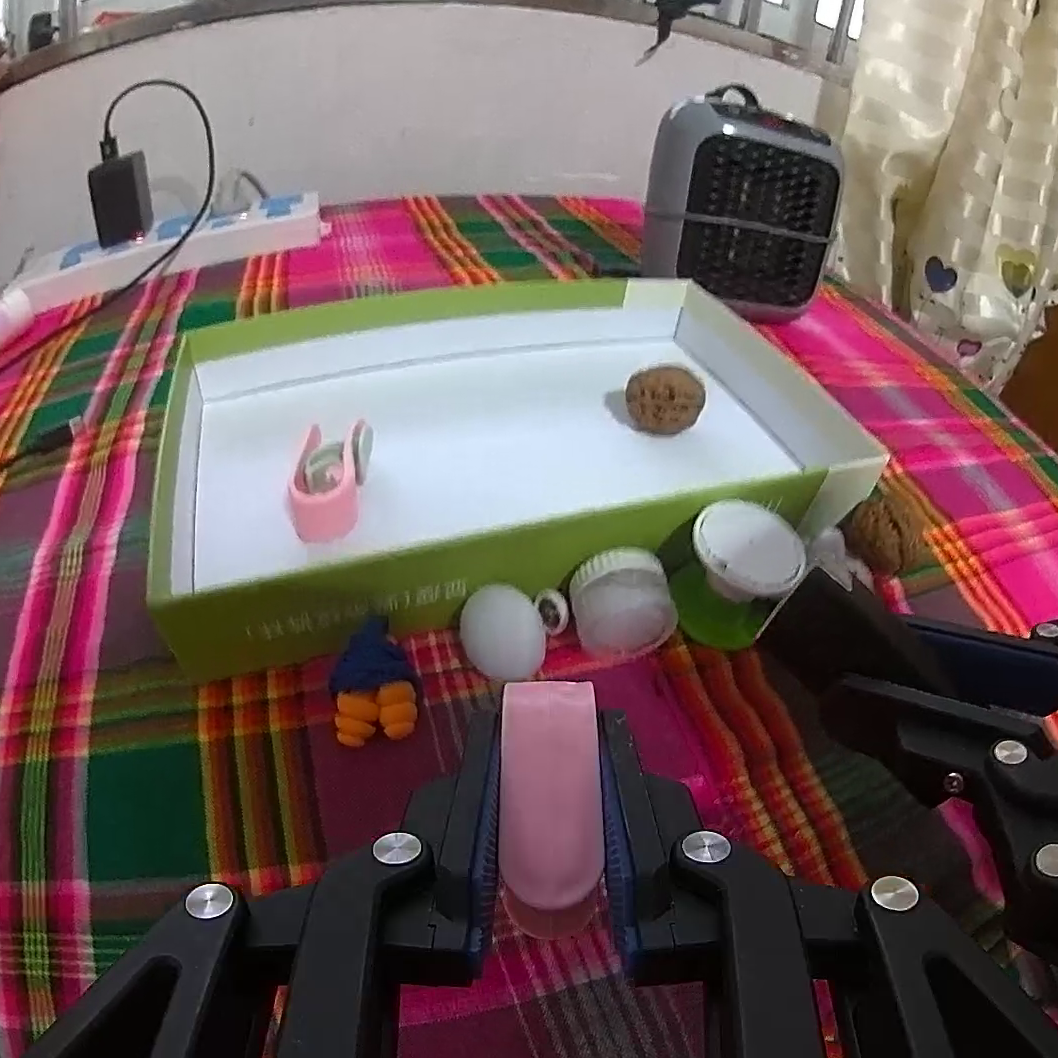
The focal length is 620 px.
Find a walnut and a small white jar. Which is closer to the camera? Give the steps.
Walnut: at (665, 400), depth ≈ 22.9 cm
Small white jar: at (625, 598), depth ≈ 15.8 cm
Comparison: 15.8 < 22.9
Closer: small white jar
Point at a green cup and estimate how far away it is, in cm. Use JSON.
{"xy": [713, 608], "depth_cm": 18.0}
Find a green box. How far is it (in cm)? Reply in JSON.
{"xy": [388, 593], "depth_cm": 14.9}
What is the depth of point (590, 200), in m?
0.507
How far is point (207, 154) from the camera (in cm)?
40.5
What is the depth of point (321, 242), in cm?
37.3
